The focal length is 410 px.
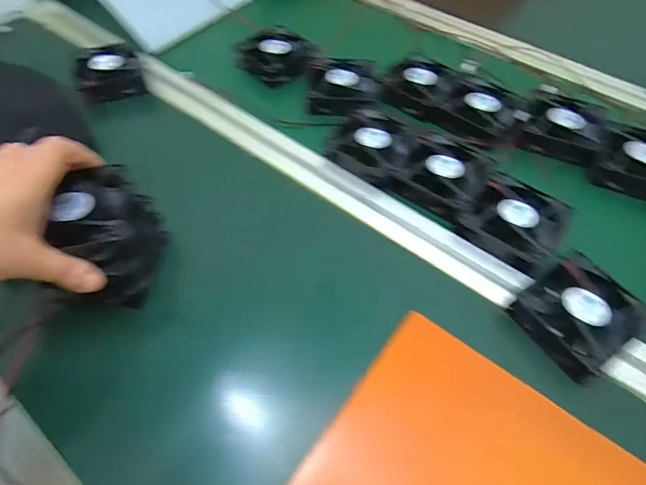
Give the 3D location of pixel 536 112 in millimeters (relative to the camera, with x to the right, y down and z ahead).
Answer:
(238, -145, 461)

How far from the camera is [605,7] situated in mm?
870

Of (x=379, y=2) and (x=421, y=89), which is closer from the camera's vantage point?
(x=421, y=89)

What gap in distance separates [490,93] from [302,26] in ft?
0.972

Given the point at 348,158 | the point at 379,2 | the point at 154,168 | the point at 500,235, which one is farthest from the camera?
the point at 379,2

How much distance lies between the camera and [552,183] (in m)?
0.426

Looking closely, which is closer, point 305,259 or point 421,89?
point 421,89

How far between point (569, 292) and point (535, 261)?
3.7 cm

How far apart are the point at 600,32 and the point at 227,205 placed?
2.924ft

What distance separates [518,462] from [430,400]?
0.208 feet

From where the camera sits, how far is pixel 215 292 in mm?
535

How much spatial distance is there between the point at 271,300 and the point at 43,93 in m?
0.349

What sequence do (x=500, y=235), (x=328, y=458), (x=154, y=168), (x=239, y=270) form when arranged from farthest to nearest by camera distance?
1. (x=239, y=270)
2. (x=154, y=168)
3. (x=500, y=235)
4. (x=328, y=458)

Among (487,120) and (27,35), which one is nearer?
(487,120)

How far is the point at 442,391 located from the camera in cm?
28.9

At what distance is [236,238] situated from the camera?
0.540m

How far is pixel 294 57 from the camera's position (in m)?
0.527

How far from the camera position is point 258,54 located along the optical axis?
1.722ft

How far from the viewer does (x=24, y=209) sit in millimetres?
271

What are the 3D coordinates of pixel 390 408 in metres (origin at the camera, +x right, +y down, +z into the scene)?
(0.046, 0.114, 0.284)

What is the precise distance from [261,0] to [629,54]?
2.458 ft

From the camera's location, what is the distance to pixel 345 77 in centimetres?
49.6

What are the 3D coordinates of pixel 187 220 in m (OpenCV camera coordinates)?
(-0.165, -0.026, 0.504)
